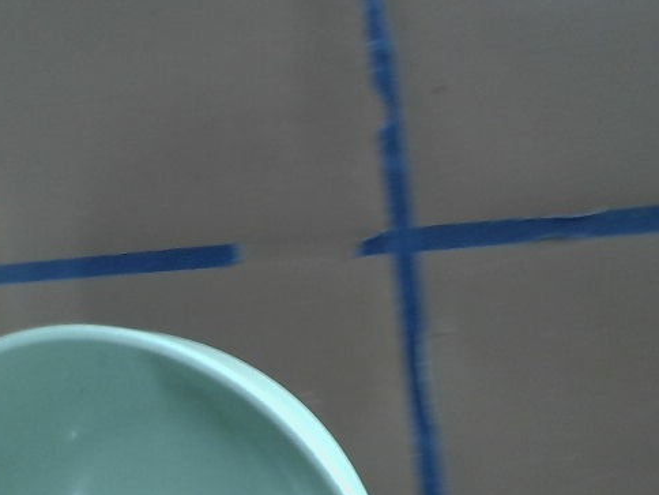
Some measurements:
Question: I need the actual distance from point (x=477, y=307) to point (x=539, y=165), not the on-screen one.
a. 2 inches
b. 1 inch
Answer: a.

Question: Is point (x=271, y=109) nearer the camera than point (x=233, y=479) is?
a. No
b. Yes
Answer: a.

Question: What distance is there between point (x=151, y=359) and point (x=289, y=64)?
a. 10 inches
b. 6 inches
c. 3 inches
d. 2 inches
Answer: b.

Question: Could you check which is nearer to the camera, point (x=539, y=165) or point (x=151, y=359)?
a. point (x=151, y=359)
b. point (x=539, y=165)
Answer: a.

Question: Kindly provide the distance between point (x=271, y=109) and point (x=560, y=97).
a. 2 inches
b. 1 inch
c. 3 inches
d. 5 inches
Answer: d.

